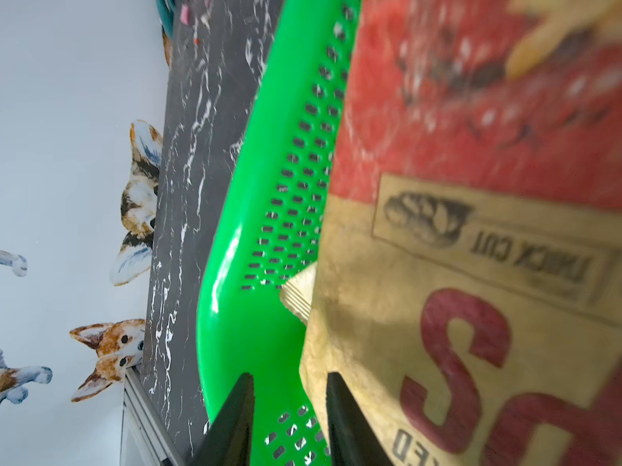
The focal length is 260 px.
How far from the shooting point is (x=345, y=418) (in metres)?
0.072

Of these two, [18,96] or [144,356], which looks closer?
[18,96]

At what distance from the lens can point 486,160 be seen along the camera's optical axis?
7.2 cm

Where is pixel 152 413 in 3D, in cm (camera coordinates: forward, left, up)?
(43.4, 27.9, -29.6)

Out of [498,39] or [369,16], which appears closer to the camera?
[498,39]

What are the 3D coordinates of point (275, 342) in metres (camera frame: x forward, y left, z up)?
(0.167, 0.024, -0.066)

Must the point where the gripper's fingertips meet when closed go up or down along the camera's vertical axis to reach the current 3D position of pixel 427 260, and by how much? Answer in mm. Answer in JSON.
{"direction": "up", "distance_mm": 44}

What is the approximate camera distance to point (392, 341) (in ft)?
0.306

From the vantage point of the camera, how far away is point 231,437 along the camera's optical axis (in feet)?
0.206

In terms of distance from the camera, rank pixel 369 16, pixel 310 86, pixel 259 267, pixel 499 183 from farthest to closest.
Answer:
pixel 259 267 > pixel 310 86 > pixel 369 16 > pixel 499 183

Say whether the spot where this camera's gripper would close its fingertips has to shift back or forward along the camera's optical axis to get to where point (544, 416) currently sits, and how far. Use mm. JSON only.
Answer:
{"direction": "back", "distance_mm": 27}

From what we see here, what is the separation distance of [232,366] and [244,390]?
0.080 metres

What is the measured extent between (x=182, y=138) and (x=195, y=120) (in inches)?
1.68

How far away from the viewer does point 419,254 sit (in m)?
0.086

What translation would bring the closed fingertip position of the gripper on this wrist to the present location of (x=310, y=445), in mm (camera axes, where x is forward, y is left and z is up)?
(46, -6, -55)

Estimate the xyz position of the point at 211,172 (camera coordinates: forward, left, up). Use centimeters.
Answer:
(33.8, 13.3, 7.5)

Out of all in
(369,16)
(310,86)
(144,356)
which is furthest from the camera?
(144,356)

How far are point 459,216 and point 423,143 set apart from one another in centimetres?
2.3

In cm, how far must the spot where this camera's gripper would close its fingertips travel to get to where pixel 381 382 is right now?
3.2

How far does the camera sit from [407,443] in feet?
0.301

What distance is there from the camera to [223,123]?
324mm

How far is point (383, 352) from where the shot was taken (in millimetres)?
96

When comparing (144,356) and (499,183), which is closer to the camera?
(499,183)

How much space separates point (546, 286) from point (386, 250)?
4.0 cm

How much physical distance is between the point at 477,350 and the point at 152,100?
605mm

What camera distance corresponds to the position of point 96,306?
0.461 metres

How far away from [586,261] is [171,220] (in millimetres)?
452
